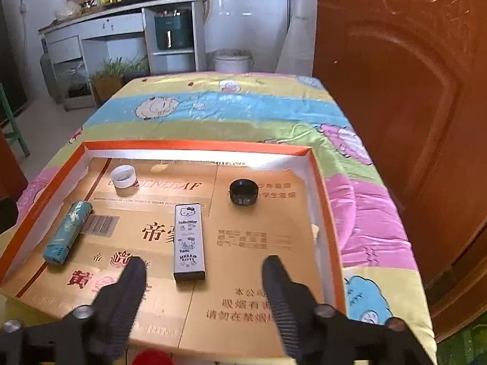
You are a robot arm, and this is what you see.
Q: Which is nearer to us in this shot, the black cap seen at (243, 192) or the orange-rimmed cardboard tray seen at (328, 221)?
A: Pretty sure it's the orange-rimmed cardboard tray.
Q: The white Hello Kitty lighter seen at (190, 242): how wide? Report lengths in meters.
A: 0.025 meters wide.
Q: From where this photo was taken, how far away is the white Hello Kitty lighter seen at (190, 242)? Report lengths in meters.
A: Somewhere near 0.214 meters.
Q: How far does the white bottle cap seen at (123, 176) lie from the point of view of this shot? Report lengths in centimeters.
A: Around 29.1 centimeters.
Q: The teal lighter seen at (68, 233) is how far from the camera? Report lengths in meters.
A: It's 0.228 meters away.
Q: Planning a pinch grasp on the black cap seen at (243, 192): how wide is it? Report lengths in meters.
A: Roughly 0.030 meters.
